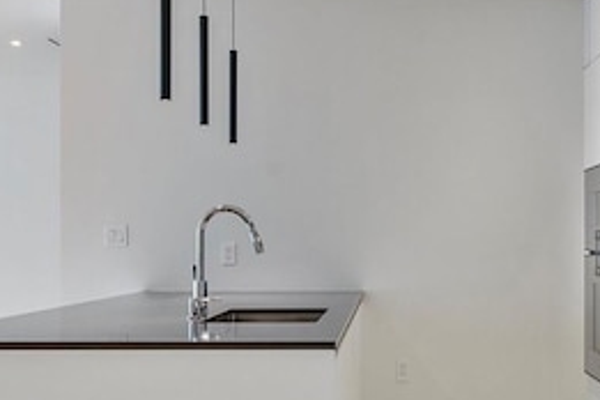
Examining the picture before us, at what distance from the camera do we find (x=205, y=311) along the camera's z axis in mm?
3306

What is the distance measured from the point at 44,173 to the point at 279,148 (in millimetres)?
2885

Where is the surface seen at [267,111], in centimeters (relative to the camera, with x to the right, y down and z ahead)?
(-16, -47, 499)

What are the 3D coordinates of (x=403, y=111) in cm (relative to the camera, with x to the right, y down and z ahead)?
(57, -48, 493)

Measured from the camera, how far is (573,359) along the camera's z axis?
188 inches

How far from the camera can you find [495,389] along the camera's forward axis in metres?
4.81

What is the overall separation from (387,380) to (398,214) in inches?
35.4

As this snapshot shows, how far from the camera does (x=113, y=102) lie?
507 centimetres

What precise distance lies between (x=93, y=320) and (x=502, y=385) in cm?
259

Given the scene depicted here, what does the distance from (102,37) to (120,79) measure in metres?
0.25

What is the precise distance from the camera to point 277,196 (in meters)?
4.96

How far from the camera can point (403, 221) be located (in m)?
4.90

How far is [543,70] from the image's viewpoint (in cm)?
488

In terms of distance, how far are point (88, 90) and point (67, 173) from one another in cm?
46

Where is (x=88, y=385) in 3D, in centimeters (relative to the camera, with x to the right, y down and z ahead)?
(-54, 48, 238)

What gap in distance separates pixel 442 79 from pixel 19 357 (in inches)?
123

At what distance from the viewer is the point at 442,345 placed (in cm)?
485

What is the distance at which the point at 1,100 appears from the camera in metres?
7.29

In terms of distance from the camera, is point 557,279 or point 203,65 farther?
point 557,279

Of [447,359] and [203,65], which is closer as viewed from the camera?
[203,65]
